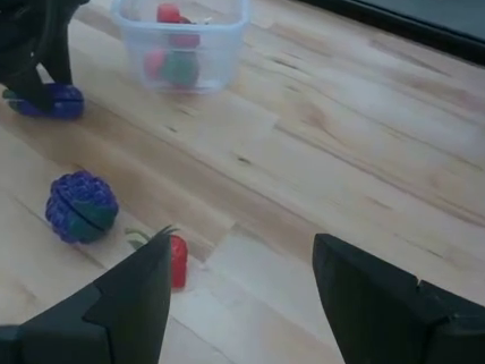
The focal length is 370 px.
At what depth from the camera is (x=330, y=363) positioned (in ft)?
0.808

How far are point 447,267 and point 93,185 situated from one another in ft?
0.911

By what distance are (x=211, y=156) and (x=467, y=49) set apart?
358mm

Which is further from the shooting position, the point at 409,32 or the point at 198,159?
the point at 409,32

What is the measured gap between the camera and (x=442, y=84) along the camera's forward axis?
44.3 centimetres

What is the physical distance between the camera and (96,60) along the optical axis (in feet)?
1.332

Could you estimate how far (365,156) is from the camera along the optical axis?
14.20 inches

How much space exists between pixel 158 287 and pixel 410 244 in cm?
27.4

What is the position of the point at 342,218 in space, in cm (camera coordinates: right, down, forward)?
(8.3, 3.0, 31.6)

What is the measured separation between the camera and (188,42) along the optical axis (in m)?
0.320

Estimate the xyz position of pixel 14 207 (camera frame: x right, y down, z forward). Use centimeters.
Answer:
(-18.5, 2.1, 28.0)

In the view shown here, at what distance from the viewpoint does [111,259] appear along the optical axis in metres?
0.264

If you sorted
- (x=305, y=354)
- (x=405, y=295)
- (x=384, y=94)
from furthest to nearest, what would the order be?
(x=384, y=94) > (x=305, y=354) > (x=405, y=295)

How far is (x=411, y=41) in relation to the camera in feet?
1.620

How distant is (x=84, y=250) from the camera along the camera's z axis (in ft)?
0.873

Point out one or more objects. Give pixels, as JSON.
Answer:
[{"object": "tupperware", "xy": [182, 25]}]

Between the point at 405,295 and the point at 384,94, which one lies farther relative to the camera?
the point at 384,94

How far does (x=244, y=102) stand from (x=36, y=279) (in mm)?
254
